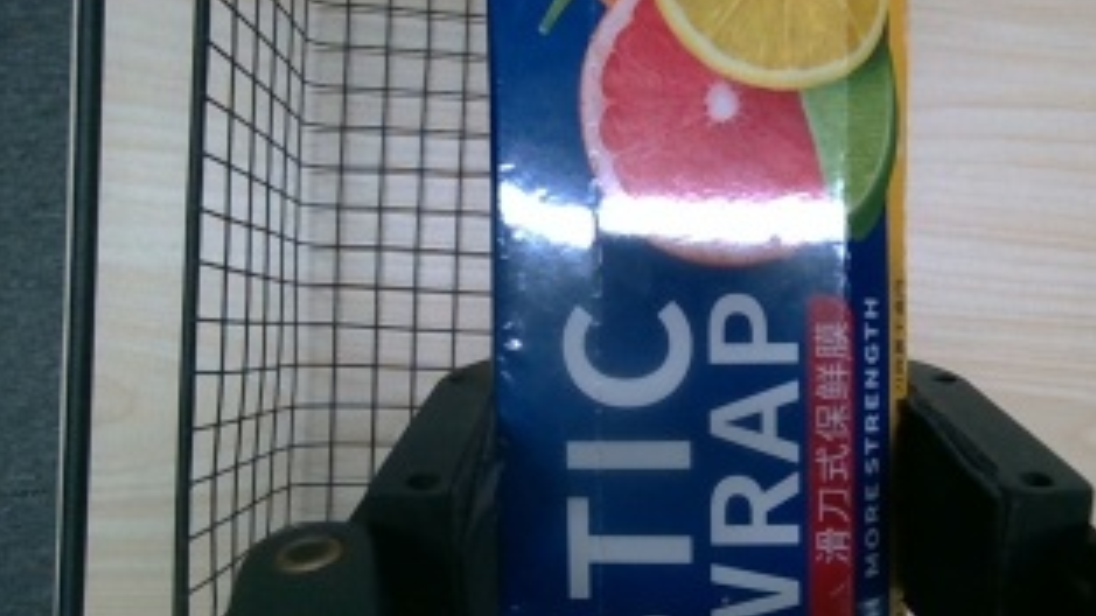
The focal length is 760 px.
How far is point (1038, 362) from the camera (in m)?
0.278
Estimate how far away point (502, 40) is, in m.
0.073
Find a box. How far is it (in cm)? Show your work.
Location: (698, 78)
Endpoints: (498, 367), (901, 367)
Apparent size = 901 − 498 = 403 px
Actual size ≈ 3.9 cm
Distance = focal length × actual size ÷ apparent size = 760 × 3.9 ÷ 403 = 7.4 cm
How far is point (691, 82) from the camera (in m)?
0.073
